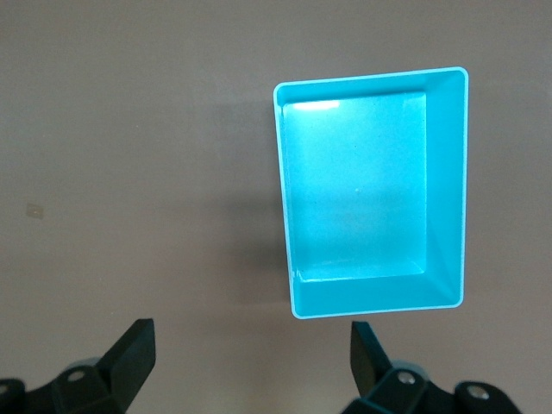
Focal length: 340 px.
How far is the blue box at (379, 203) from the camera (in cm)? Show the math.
Real size ≈ 31.8 cm
Opposite edges: (369, 76), (389, 311)
Size in pixels = √((389 - 369)² + (311 - 76)²) = 236 px
Depth = focal length · real size / size in pixels = 340 · 31.8 / 236 = 45.8 cm
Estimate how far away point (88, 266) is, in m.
0.566
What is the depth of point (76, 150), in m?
0.531
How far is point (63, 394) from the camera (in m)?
0.098
